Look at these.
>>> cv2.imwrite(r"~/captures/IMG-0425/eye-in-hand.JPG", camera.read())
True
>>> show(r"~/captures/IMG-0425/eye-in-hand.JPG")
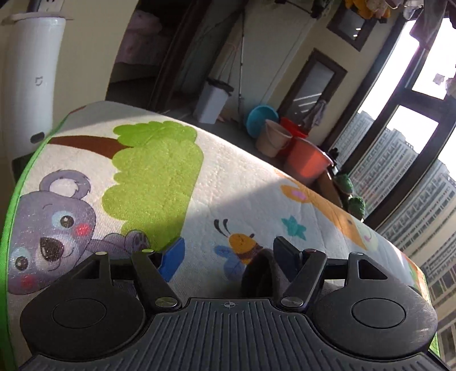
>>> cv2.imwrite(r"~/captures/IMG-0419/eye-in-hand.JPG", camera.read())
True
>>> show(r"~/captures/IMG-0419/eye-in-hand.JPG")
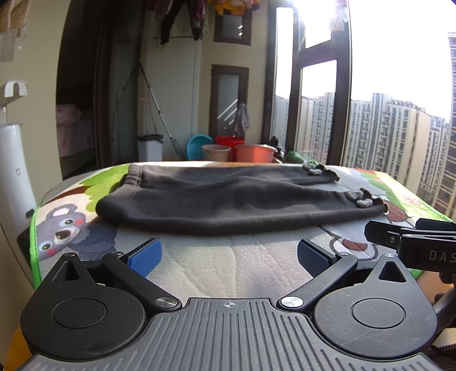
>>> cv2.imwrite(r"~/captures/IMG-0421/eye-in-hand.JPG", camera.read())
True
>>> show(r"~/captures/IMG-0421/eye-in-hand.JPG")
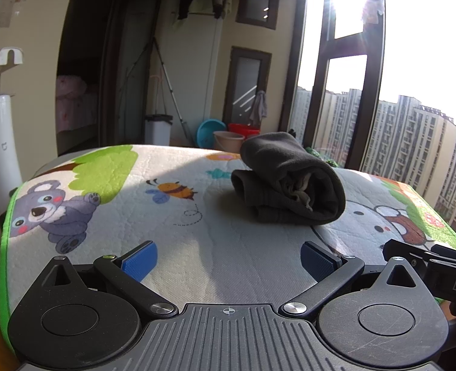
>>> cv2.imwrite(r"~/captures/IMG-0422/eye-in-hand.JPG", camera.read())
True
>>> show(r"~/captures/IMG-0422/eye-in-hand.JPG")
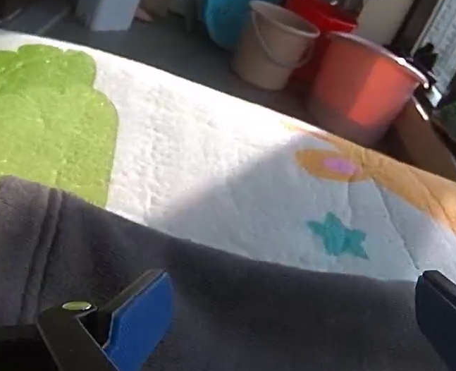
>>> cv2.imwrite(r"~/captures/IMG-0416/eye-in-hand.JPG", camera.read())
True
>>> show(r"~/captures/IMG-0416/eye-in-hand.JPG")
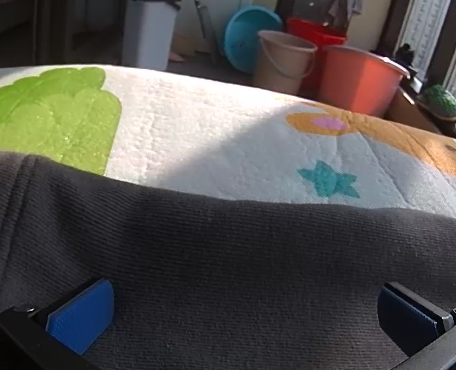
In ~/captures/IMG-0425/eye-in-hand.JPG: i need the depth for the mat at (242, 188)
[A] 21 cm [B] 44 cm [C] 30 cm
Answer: C
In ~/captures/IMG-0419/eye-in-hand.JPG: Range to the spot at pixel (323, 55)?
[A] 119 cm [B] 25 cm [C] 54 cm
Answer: A
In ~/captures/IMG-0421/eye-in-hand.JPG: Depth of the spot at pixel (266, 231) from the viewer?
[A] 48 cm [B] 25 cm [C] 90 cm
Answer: B
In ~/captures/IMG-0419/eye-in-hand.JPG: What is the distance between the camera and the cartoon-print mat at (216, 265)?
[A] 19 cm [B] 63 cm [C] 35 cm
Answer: A
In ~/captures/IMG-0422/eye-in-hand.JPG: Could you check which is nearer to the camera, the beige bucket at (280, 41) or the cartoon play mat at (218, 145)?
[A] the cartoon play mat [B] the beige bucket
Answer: A
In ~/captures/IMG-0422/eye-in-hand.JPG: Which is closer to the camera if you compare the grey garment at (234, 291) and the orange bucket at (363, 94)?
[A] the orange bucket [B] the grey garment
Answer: B
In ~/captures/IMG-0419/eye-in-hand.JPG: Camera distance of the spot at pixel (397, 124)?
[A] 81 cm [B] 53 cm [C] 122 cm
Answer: A
